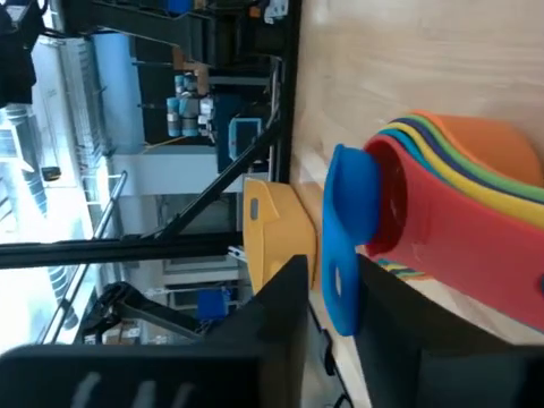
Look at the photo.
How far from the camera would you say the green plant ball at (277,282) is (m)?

I don't see any green plant ball in this image.

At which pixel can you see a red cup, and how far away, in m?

(458,244), 0.13 m

